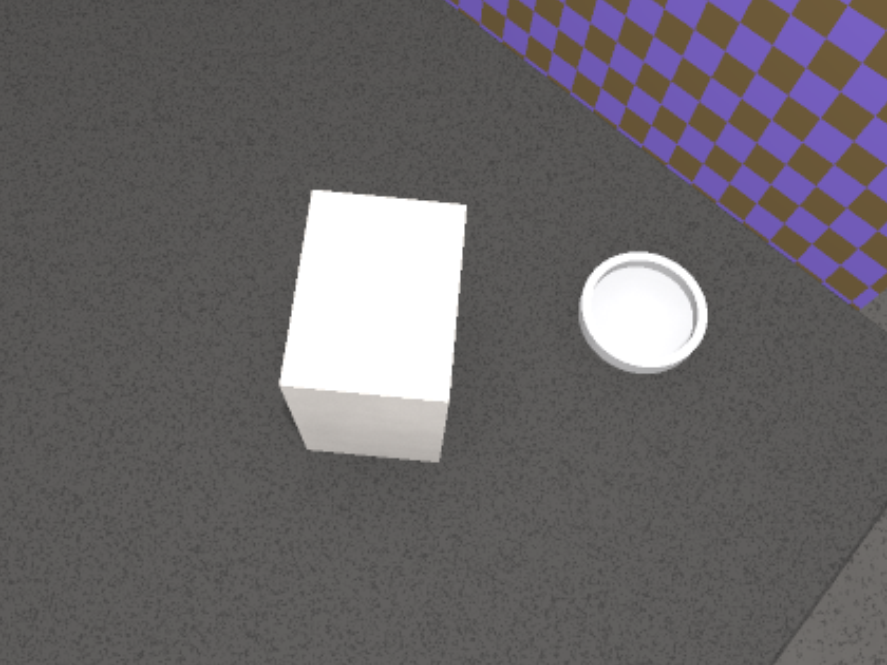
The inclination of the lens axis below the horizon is 67 deg.
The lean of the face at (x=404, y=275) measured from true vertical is 90 deg.
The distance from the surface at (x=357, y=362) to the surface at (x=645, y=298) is 14 cm.
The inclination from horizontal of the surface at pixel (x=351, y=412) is 90 deg.
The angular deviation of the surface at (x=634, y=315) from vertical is 90 deg.
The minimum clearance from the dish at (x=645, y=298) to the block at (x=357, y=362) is 5 cm.
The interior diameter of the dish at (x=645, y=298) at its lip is 4 cm.
